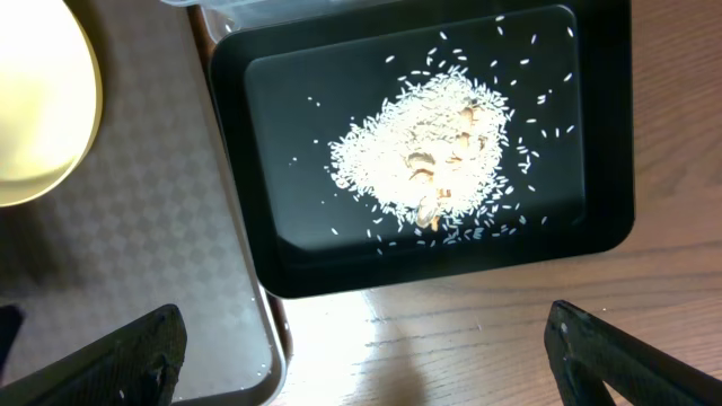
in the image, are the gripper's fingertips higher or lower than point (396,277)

Lower.

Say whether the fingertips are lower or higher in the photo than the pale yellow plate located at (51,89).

Lower.

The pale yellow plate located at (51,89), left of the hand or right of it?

Left.

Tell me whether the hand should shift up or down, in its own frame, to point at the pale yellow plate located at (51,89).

Up.

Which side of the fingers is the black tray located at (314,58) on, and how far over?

Left 3.4 centimeters.

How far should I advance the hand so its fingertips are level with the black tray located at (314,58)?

22.0 centimeters.

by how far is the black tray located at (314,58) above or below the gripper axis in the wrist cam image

Up 5.5 centimeters.

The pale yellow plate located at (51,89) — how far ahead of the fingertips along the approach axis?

21.5 centimeters.

